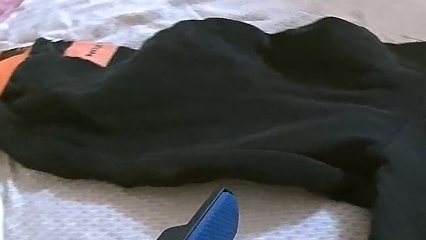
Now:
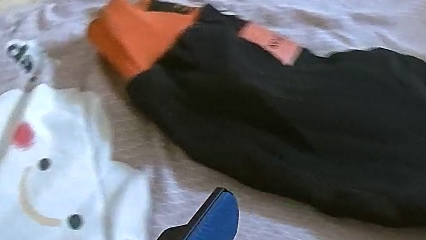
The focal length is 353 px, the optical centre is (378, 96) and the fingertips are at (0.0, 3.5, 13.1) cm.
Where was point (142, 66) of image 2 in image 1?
out of view
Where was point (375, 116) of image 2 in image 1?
[166, 85]
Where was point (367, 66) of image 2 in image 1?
[167, 42]
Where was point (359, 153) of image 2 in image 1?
[152, 123]
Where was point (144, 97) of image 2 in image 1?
out of view
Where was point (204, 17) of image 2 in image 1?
[35, 50]
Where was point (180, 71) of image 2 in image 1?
[12, 100]
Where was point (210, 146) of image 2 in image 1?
[34, 153]
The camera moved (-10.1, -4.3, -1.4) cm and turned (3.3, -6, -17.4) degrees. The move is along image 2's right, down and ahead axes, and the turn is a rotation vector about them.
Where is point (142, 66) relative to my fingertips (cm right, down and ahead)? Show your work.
In image 1: out of view, so can't triangulate
Depth ≈ 15.4 cm
Right of the camera ≈ -12.3 cm
Down from the camera ≈ -1.6 cm
Offset = (right, down, depth) - fingertips = (-12.3, -1.6, 15.4) - (0.0, 3.5, 13.1) = (-12.3, -5.1, 2.3) cm
Is that point where the fingertips would close? no
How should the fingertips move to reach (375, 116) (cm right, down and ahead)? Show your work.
In image 1: (166, 85)
Lens distortion: too large to triangulate
Depth ≈ 21.3 cm
Right of the camera = (x - centre x) * depth / focal length = (375 - 378) * 21.3 / 353 = -0.2 cm
Down from the camera = (y - centre y) * depth / focal length = (116 - 96) * 21.3 / 353 = 1.2 cm
Offset = (right, down, depth) - fingertips = (-0.2, 1.2, 21.3) - (0.0, 3.5, 13.1) = (-0.2, -2.3, 8.2) cm
Is that point where the fingertips would close? no
